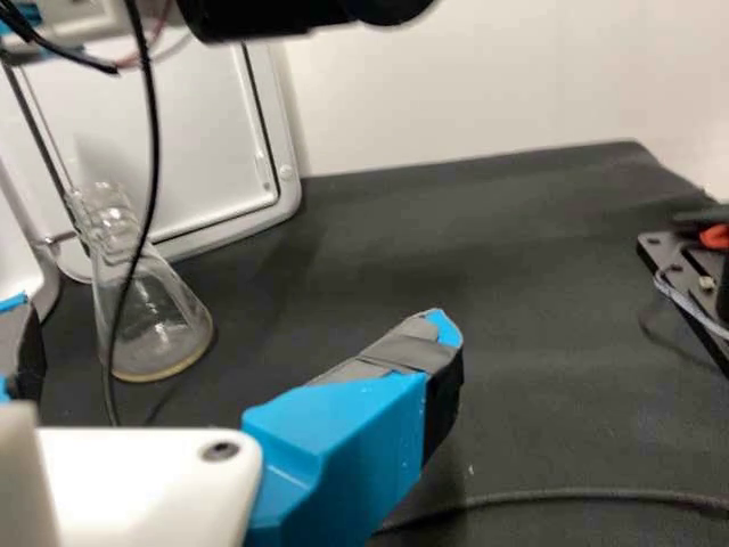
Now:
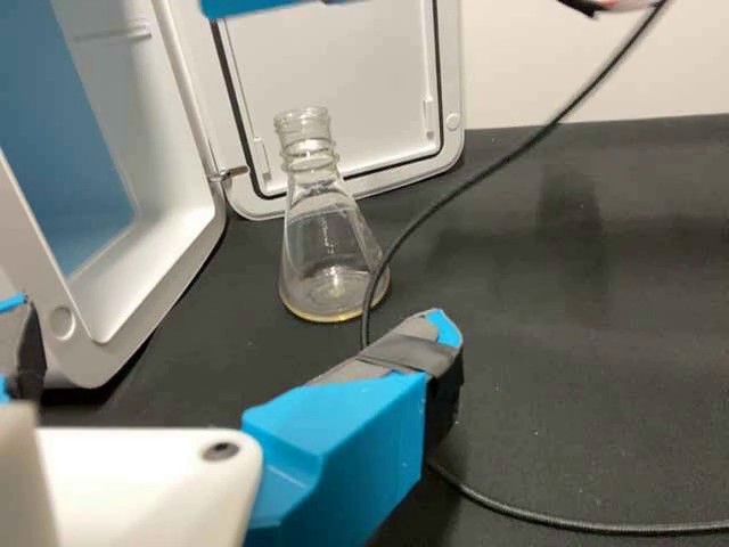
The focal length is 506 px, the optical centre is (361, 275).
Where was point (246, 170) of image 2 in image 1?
[74, 235]
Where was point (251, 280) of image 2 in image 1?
[79, 347]
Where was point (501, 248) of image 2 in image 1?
[324, 289]
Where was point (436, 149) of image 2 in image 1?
[274, 199]
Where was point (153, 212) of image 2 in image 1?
out of view
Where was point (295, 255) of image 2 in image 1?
[111, 321]
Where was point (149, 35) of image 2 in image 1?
out of view
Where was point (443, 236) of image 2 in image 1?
[276, 282]
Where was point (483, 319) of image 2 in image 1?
[298, 359]
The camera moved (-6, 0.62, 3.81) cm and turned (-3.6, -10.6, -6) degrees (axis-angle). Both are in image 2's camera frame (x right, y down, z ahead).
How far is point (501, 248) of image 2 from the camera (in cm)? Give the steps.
Match in image 1: (324, 289)
Lens distortion: small
Corrected for the turn = (324, 289) rotated by (3.6, 10.6, 6) degrees = (418, 258)
Parallax in x = 418 - 501 = -83 px
Pixels from centre = 418 - 361 = 57 px
Depth = (focal length × move right - pixels from centre × move ahead) / parallax = (506 × (-6) - 57 × 3.81) / (-83) = (-3036 - 217.17) / (-83) = -3253.17 / (-83) = 39.2 cm
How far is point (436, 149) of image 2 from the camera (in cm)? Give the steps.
Match in image 1: (274, 199)
Lens distortion: small
Corrected for the turn = (274, 199) rotated by (3.6, 10.6, 6) degrees = (378, 164)
Parallax in x = 378 - 436 = -58 px
Pixels from centre = 378 - 361 = 17 px
Depth = (focal length × move right - pixels from centre × move ahead) / parallax = (506 × (-6) - 17 × 3.81) / (-58) = (-3036 - 64.77) / (-58) = -3100.77 / (-58) = 53.5 cm
